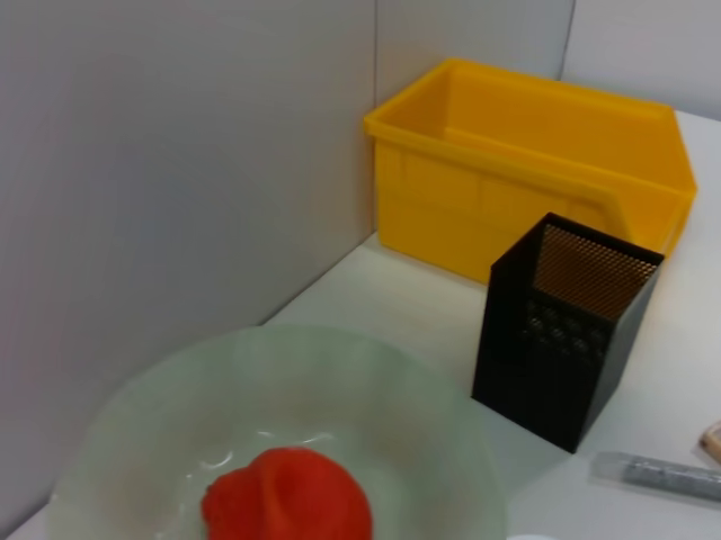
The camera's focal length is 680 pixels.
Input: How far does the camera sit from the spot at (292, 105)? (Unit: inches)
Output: 17.1 in
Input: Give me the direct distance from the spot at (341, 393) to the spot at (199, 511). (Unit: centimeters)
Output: 10.3 cm
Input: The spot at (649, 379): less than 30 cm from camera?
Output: no
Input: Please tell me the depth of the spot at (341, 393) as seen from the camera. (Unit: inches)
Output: 16.4 in
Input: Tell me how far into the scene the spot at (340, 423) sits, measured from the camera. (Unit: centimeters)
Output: 41.7 cm
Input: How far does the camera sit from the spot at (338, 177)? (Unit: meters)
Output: 0.512 m
